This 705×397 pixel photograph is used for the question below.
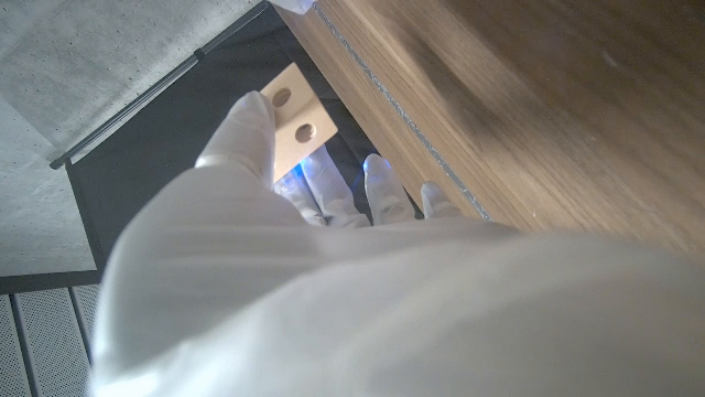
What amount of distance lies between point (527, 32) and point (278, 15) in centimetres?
78.6

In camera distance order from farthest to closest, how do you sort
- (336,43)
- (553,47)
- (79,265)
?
(79,265)
(336,43)
(553,47)

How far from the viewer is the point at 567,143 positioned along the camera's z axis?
12.8 centimetres

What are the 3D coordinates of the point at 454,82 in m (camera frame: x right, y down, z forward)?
(0.079, -0.083, 0.181)

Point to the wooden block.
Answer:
[294,118]

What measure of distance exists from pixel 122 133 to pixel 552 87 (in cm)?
103.1

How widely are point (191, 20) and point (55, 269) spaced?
1279 millimetres

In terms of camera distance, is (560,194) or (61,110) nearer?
(560,194)

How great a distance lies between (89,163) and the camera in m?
0.767

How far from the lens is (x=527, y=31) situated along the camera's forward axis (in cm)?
11.3

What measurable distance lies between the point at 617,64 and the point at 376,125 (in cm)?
37.5

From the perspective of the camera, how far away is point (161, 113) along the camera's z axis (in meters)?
0.740

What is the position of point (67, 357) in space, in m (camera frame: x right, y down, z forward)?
(-1.219, 0.613, 1.071)

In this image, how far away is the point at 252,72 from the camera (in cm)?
69.5

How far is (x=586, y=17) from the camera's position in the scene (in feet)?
0.298

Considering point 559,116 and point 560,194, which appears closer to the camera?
point 559,116

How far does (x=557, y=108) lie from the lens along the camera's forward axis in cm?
12.1

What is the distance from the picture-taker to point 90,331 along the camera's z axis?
3.799 ft
